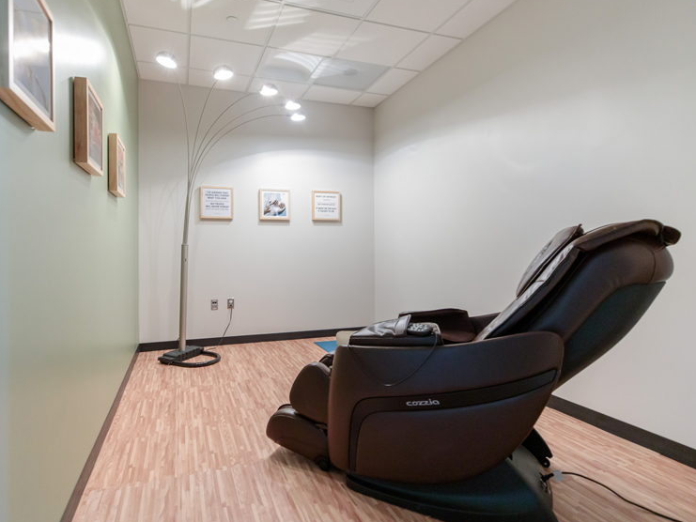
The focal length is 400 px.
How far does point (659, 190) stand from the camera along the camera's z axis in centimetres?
191

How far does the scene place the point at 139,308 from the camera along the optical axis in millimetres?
3656

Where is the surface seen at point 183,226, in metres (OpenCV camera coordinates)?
(-1.55, -0.32, 3.71)

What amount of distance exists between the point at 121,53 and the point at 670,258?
3.18 m

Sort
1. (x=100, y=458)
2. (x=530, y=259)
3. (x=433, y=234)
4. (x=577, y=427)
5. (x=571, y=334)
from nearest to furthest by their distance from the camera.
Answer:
(x=571, y=334), (x=100, y=458), (x=577, y=427), (x=530, y=259), (x=433, y=234)

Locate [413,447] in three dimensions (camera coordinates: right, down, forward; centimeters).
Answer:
(22, 63, 133)

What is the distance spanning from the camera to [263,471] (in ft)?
5.38

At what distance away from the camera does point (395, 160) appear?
4.16 meters

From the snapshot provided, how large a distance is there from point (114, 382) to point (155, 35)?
2.52 meters

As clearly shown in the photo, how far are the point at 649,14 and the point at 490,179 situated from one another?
119 centimetres

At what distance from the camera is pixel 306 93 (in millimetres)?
4154

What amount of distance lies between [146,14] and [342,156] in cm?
228

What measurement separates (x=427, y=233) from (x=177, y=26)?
2.55 metres

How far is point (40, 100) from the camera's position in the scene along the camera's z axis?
99cm

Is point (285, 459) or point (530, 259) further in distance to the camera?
point (530, 259)

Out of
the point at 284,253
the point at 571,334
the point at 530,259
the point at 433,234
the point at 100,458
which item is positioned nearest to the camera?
the point at 571,334

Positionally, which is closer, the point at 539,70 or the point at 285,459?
the point at 285,459

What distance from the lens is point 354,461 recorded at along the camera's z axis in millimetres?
1443

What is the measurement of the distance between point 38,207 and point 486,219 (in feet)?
8.64

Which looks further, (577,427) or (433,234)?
(433,234)

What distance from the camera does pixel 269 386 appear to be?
2.75 m

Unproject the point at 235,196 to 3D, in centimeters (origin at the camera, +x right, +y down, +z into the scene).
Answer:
(-115, -65, 404)

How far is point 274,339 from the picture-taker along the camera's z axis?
4.17 m
